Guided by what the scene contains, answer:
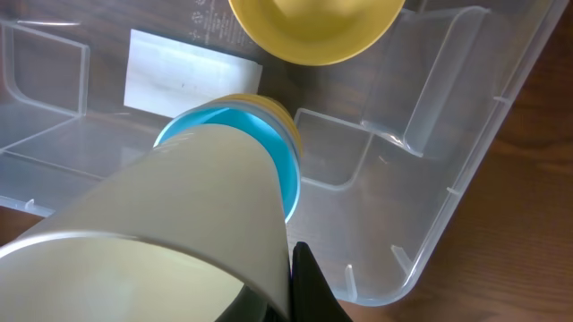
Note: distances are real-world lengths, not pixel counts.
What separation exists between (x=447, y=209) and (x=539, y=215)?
0.227m

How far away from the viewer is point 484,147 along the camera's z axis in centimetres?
14.7

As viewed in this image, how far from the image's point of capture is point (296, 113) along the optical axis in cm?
27.9

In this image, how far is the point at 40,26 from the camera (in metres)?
0.266

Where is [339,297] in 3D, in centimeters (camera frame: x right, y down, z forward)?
(3.5, 8.7, 18.2)

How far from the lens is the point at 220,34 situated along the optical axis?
260mm

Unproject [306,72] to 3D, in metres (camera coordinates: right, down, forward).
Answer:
(0.021, -0.081, 0.267)

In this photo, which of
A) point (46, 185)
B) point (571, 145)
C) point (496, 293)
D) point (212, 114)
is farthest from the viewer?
point (496, 293)

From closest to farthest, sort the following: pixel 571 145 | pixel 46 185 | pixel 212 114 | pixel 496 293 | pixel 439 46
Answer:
pixel 212 114 < pixel 46 185 < pixel 439 46 < pixel 571 145 < pixel 496 293

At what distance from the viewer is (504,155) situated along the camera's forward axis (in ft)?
0.925

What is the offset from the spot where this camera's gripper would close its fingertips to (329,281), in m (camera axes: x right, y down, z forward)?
(0.030, 0.045, 0.095)

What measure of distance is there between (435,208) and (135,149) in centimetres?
27.8

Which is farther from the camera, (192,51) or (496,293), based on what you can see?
(496,293)

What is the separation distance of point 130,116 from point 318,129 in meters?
0.187

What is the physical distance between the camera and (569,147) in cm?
27.6

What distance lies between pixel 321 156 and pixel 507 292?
0.272 m

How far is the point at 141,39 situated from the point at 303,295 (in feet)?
0.914

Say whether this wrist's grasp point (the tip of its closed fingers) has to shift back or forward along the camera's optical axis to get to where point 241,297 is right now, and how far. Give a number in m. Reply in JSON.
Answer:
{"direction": "back", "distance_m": 0.031}

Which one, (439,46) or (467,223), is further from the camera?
(467,223)

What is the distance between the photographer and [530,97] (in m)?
0.263

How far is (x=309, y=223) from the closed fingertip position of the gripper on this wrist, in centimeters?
22.7

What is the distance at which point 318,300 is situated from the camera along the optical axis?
62 mm

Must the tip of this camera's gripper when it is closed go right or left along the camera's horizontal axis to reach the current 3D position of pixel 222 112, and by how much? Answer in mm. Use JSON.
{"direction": "left", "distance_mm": 33}

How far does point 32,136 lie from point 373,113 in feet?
1.152

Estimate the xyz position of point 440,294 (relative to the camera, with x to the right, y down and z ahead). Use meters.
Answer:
(0.183, 0.159, 0.338)

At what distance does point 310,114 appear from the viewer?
0.279 metres
